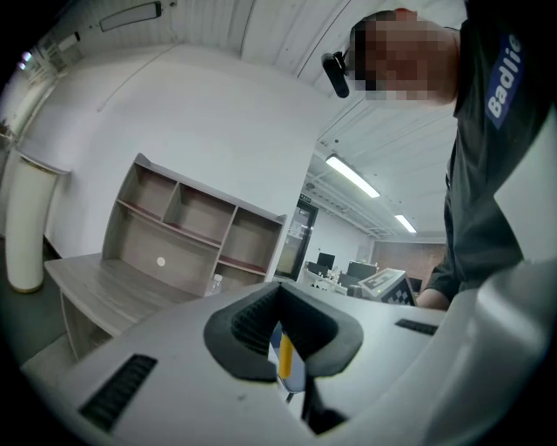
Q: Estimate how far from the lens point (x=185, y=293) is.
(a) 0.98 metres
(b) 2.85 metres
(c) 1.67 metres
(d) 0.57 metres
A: d
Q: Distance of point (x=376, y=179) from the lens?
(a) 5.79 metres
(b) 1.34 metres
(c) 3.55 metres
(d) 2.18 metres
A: d
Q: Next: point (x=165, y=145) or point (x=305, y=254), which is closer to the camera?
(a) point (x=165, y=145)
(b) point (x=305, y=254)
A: a
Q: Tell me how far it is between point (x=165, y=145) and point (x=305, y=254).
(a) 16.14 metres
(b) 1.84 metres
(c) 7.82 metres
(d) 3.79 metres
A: d
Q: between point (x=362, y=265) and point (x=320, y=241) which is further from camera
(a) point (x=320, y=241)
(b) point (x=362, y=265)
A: a
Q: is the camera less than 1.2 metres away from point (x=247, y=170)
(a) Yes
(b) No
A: a
